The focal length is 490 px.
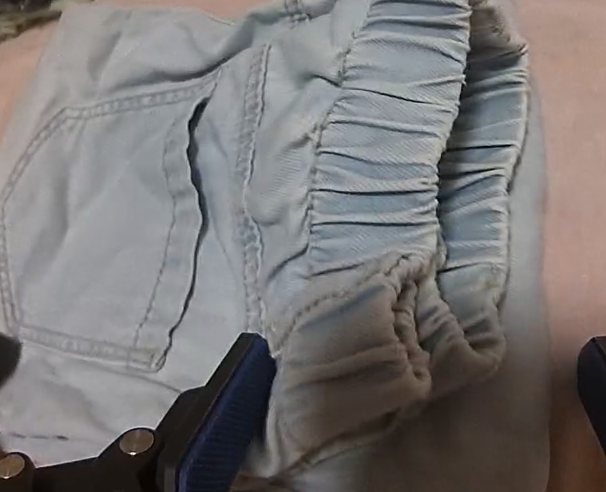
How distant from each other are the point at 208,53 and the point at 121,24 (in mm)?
62

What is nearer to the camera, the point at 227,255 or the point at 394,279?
the point at 394,279

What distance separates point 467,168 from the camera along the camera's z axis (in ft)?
0.395

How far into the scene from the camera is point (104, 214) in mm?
171

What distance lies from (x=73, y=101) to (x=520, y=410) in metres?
0.198

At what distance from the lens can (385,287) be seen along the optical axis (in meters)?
0.090

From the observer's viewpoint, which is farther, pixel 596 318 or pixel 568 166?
pixel 568 166

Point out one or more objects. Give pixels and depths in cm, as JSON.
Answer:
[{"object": "pants", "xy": [243, 217], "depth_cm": 13.2}]

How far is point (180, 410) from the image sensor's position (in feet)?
0.289

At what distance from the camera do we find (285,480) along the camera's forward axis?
0.336 ft

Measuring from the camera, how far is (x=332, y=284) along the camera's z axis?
0.097 m

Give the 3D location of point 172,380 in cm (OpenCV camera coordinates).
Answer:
(-3.9, 3.8, 13.4)

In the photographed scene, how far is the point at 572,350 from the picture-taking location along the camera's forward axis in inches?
4.01

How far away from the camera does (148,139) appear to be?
170 mm

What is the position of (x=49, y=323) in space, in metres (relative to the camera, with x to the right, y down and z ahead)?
(-0.094, 0.029, 0.161)

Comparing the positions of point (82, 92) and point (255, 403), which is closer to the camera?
point (255, 403)

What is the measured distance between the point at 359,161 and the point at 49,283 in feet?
0.435

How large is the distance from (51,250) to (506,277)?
16.3 centimetres
